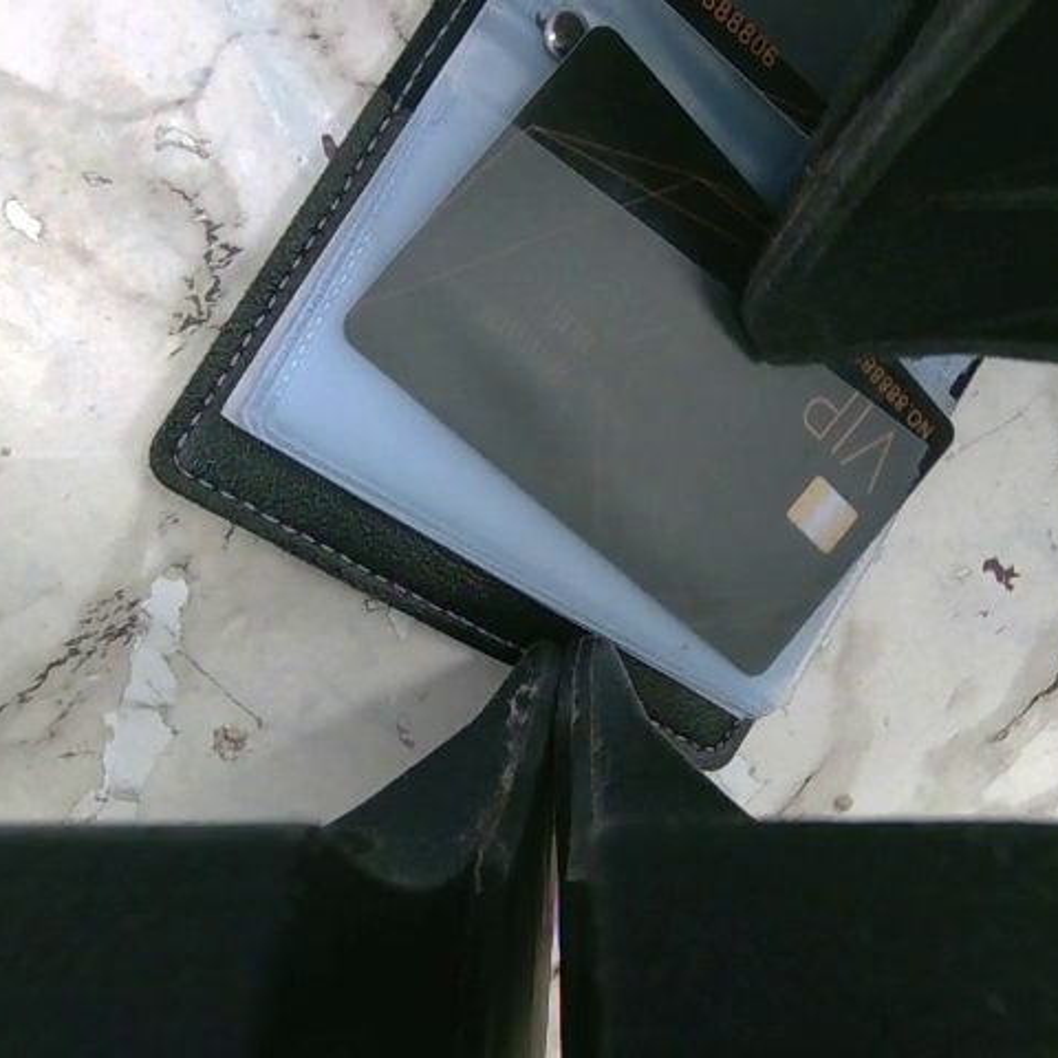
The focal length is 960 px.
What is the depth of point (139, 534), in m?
0.129
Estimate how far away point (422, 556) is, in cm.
13.6
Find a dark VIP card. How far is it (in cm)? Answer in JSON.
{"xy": [547, 318], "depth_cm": 13.1}
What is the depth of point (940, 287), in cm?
11.7
